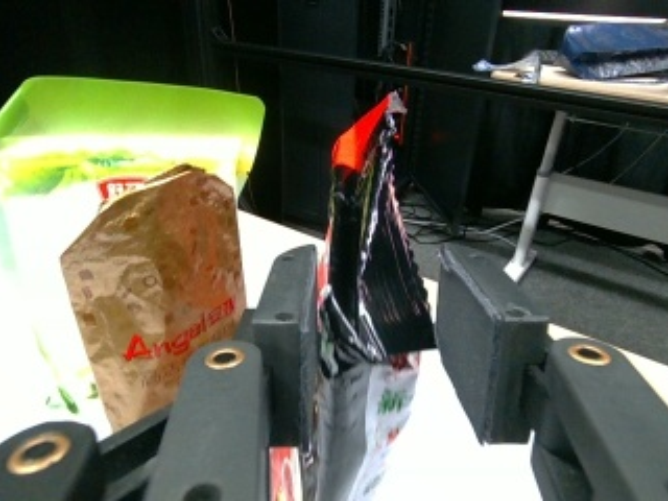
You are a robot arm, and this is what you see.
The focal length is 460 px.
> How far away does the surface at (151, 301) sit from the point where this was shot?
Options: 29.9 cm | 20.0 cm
20.0 cm
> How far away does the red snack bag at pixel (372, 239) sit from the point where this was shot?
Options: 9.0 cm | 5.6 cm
9.0 cm
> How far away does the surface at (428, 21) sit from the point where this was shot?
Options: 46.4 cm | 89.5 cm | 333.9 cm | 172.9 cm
172.9 cm
